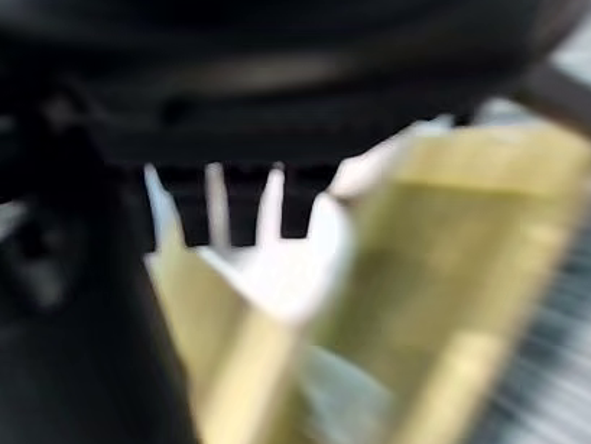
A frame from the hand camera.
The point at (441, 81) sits 5.7 centimetres from the camera.
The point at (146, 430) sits 5.9 centimetres from the camera.
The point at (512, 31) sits 5.5 centimetres from the camera.
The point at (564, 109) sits 30.6 centimetres from the camera.
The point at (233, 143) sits 6.8 centimetres from the camera.
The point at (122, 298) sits 5.4 centimetres from the camera.
